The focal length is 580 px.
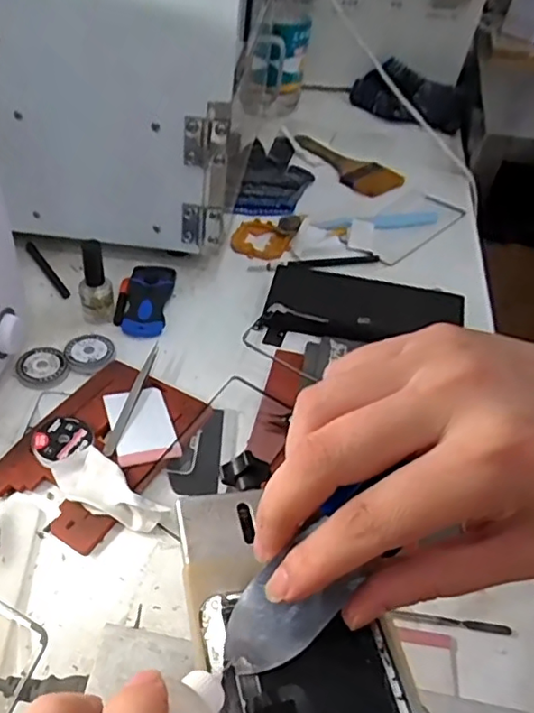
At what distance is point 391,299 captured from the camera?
0.607m

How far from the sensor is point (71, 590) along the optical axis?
360 mm

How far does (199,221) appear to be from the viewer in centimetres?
60.3

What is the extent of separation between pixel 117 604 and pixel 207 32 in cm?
43.6

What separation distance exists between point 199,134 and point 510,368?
0.417 metres

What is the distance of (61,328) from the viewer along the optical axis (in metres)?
0.565

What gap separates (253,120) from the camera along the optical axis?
0.929 m

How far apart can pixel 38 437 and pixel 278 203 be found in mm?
436

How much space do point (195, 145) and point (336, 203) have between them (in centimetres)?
29.2

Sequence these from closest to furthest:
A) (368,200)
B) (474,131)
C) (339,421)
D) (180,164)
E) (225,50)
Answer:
(339,421)
(225,50)
(180,164)
(368,200)
(474,131)

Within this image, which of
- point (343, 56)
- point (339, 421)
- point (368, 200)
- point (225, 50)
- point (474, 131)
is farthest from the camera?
point (343, 56)

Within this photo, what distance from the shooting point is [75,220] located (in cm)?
61.6

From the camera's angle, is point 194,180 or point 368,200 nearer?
point 194,180

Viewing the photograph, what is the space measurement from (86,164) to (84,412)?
25.4 cm

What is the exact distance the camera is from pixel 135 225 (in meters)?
0.611

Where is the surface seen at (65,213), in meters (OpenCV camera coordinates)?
(-0.213, -0.146, 0.610)

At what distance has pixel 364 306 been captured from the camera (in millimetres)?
589

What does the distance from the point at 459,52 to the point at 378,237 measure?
18.42 inches

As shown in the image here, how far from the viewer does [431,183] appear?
0.820 m

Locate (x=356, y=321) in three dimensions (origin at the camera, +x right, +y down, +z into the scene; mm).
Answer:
(74, -25, 558)

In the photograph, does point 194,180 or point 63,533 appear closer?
point 63,533

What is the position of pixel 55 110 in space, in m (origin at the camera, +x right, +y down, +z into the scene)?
(-0.196, -0.218, 0.547)

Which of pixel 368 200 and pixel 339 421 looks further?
pixel 368 200
